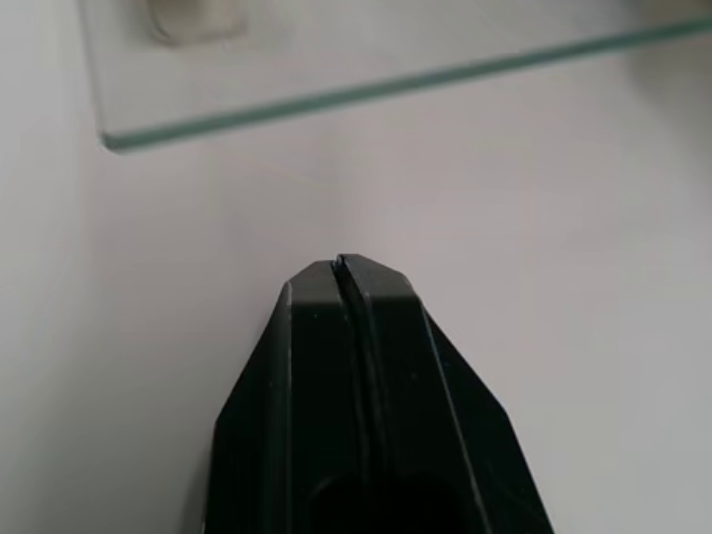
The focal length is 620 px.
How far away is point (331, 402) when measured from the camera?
0.209 ft

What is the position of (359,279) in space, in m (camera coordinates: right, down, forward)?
(0.000, 0.002, 0.081)

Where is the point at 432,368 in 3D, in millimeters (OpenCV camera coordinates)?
(8, 11, 68)

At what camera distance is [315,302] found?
75 millimetres

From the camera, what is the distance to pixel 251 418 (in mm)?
64

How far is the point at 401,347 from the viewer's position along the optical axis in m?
0.07

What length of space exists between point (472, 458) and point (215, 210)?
0.226ft

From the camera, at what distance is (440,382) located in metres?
0.07

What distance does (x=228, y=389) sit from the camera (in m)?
0.09

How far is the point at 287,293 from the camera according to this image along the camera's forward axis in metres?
0.08

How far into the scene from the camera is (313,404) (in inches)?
2.49

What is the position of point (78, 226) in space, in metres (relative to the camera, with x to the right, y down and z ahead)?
(-0.052, -0.007, 0.110)

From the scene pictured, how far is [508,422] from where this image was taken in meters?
0.07
